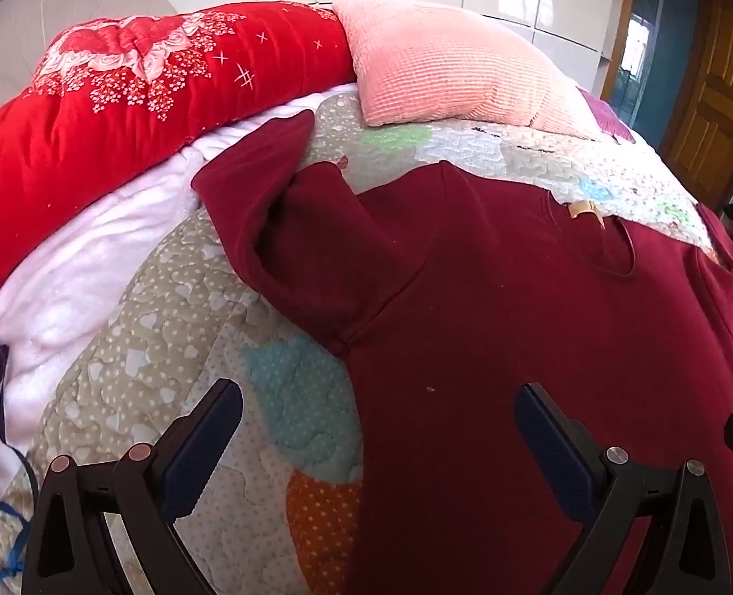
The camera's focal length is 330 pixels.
> Compared with pixel (288, 485), is pixel (338, 152) closer to the camera?
[a] Yes
[b] No
[b]
> What's the distance from my viewpoint to pixel (177, 332)?
[a] 547 millimeters
[b] 307 millimeters
[c] 976 millimeters
[d] 172 millimeters
[d]
> What's the range from the camera to pixel (218, 336)?
[a] 262 millimeters
[b] 175 millimeters
[b]
> What is the true 3D distance from pixel (121, 337) to pixel (288, 485)?
[a] 249 millimeters
[b] 42 millimeters
[c] 137 millimeters
[d] 76 millimeters
[c]
